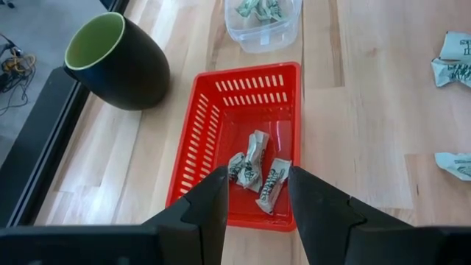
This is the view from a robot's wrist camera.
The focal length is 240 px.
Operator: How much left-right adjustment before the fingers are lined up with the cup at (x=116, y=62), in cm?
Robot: Left 14.3cm.
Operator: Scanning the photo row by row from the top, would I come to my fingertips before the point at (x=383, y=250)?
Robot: Yes.
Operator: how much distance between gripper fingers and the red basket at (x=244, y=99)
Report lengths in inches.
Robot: 6.9in.
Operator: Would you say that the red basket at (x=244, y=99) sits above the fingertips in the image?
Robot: Yes.
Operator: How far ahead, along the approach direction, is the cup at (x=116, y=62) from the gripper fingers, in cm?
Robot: 17.3cm.
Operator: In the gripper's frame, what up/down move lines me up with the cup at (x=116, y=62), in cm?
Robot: Up 4.1cm.
